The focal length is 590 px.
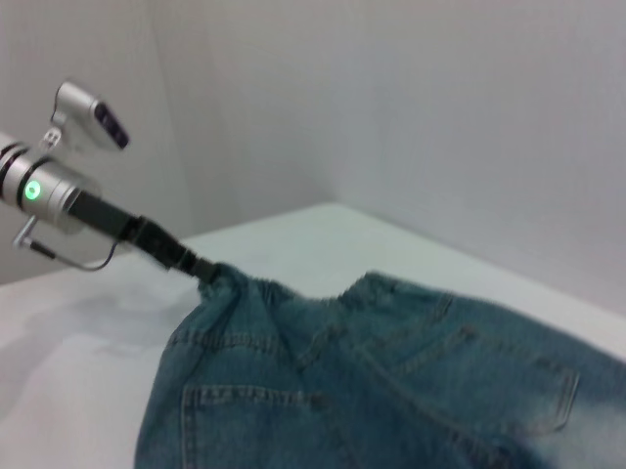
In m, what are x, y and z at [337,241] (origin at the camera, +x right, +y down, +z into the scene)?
(0.027, 0.009, 0.877)

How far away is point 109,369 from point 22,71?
0.933 metres

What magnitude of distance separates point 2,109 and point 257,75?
620 millimetres

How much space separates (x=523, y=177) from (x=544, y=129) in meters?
0.057

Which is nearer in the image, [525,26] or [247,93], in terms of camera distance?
[525,26]

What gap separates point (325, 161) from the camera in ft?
3.018

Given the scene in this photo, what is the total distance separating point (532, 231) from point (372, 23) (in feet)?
1.045

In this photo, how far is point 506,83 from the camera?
0.578m

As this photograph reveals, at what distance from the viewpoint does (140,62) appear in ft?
4.485

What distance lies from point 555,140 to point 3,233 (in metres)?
1.208

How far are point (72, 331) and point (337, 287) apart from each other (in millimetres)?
308

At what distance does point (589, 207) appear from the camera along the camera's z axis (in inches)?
21.32

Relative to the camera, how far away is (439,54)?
25.30 inches

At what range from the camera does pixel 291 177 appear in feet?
3.371

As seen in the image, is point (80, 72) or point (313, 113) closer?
point (313, 113)

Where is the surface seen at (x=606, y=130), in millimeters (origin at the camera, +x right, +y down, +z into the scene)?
(242, -89, 504)

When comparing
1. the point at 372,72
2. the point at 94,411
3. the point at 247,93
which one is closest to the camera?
the point at 94,411

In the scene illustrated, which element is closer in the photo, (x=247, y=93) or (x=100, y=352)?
(x=100, y=352)

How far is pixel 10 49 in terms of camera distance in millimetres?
1245

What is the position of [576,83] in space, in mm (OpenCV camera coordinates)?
(220, -131, 513)

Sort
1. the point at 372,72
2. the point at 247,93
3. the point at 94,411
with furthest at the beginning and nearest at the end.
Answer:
the point at 247,93
the point at 372,72
the point at 94,411

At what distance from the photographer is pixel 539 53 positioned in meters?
0.536

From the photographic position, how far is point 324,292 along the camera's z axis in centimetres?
70.6
